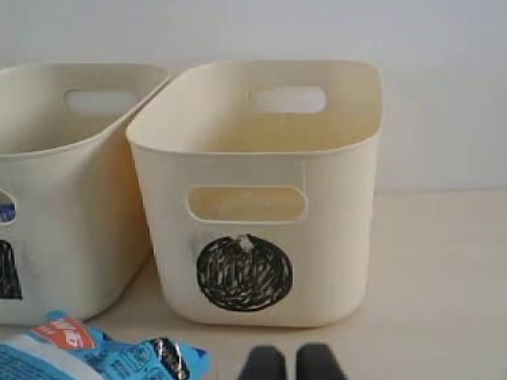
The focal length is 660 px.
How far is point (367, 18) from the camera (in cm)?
61.2
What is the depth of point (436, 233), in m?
0.615
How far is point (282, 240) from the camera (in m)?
0.445
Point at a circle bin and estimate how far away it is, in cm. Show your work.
Position in the image: (274, 258)
Opposite edges: (142, 194), (372, 194)
Apparent size = 372 - 142 = 230 px
Physical size ≈ 15.7 cm
Depth = focal length × physical size / apparent size = 660 × 15.7 / 230 = 45.1 cm
